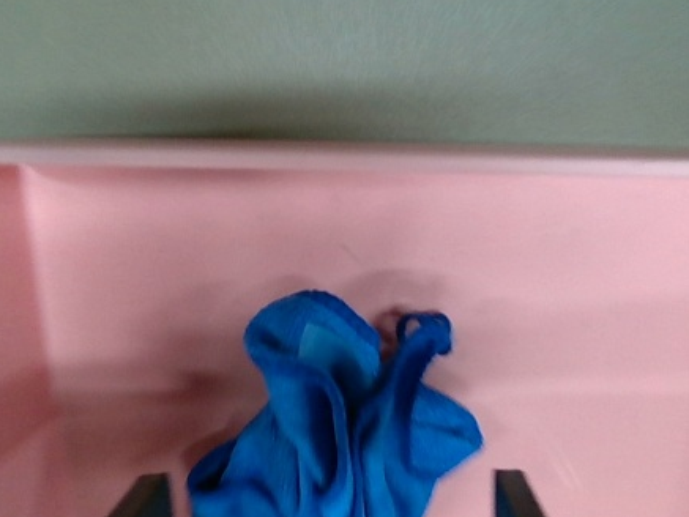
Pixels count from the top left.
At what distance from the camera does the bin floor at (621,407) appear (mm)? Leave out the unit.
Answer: 253
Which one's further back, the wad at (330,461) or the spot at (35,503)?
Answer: spot at (35,503)
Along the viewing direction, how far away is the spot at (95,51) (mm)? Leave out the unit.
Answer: 213
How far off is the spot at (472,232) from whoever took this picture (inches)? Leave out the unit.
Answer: 9.1
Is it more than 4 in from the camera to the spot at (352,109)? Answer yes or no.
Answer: Yes.
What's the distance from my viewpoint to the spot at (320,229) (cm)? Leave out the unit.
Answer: 23.1
